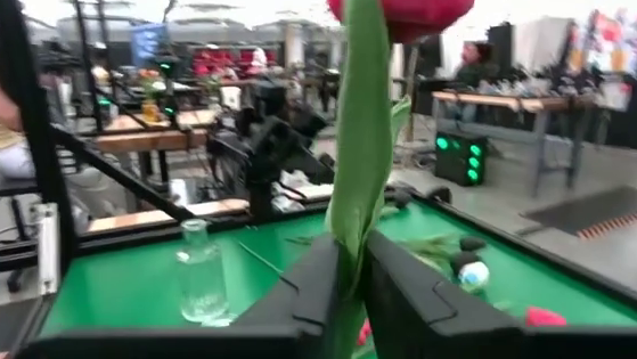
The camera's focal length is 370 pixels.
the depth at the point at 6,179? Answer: 1822 millimeters or so.
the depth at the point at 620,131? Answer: 4398 millimeters or so.
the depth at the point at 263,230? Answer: 736 millimeters or so.
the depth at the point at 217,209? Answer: 826 millimeters or so.
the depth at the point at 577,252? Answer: 2269 millimeters or so.
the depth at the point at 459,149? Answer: 3523 millimeters or so.
